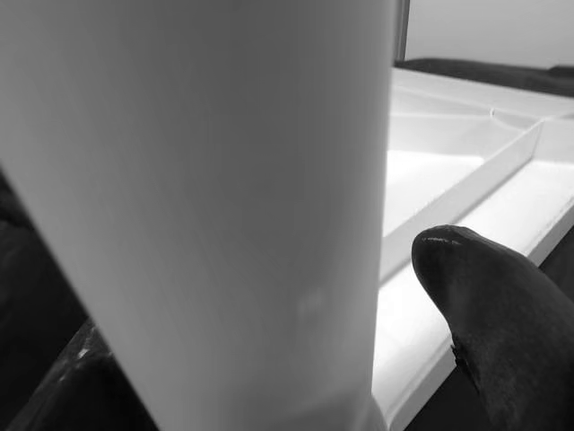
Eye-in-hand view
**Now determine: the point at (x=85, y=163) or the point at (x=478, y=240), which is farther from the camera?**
the point at (x=478, y=240)

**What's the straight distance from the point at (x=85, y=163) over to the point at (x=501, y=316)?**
about 7.4 cm

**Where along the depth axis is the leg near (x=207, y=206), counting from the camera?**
about 4.9 cm

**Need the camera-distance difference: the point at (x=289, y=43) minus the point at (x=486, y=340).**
about -2.6 cm

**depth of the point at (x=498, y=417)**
about 6.4 cm

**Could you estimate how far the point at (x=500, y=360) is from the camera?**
about 6.4 cm

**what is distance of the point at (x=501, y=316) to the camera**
about 6.7 cm

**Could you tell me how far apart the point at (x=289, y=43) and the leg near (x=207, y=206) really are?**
about 2.3 cm

